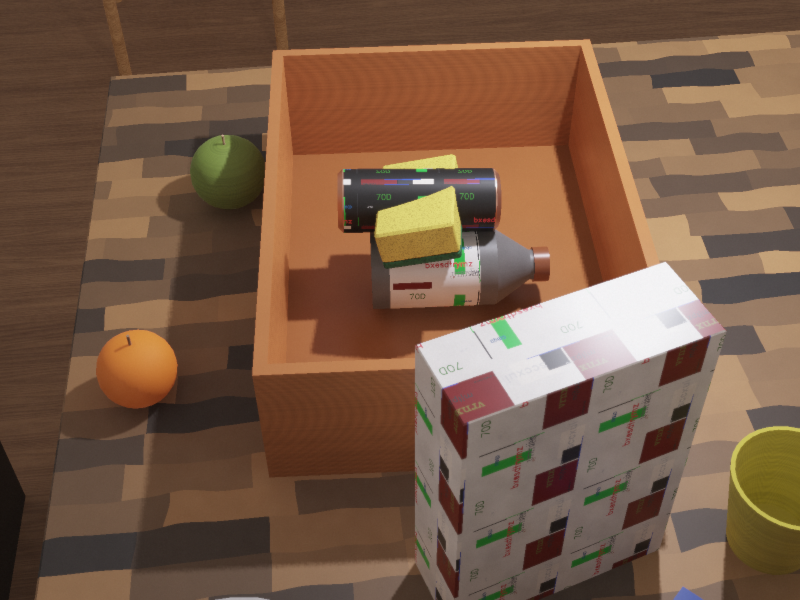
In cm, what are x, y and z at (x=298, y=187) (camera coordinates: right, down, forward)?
(-9.9, -11.0, 105.1)

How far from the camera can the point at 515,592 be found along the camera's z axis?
2.360 ft

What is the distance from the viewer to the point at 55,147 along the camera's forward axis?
2393 millimetres

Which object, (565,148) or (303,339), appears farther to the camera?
(565,148)

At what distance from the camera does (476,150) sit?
108.9cm

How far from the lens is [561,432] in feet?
1.980

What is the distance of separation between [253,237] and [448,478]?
1.486 feet

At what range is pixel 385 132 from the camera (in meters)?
1.072

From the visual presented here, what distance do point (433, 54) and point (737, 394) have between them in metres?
0.416

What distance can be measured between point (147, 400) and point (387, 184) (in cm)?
25.7

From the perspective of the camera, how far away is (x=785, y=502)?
784 mm

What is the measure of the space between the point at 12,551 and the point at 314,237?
0.949 metres

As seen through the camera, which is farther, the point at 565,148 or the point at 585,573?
the point at 565,148

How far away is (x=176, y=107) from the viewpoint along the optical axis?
1151mm

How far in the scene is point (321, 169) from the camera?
1.070 meters

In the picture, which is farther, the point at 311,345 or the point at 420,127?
the point at 420,127

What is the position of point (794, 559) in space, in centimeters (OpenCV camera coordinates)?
(26.9, 17.7, 73.1)
